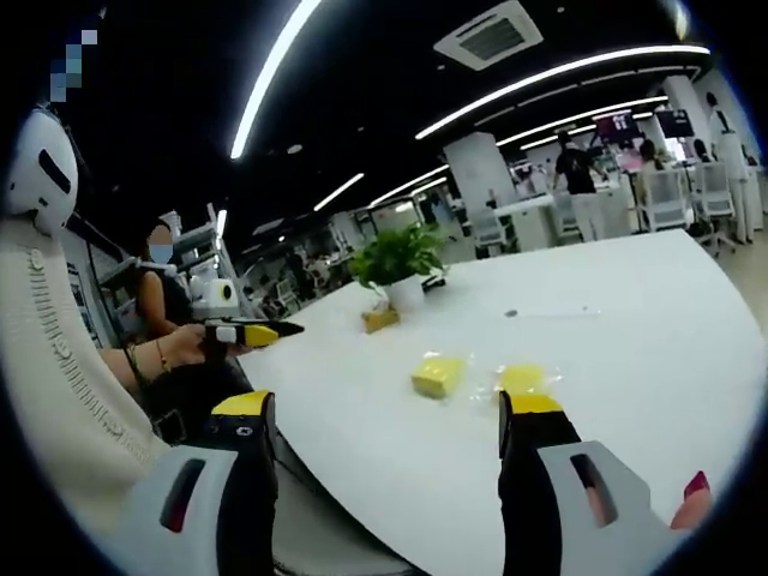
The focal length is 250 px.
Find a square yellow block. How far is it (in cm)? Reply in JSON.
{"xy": [436, 378], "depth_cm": 45.3}
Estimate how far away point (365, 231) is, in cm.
568.3
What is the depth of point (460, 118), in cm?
439.1
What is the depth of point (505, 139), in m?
5.16
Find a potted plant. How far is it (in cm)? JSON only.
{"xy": [401, 255], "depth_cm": 93.0}
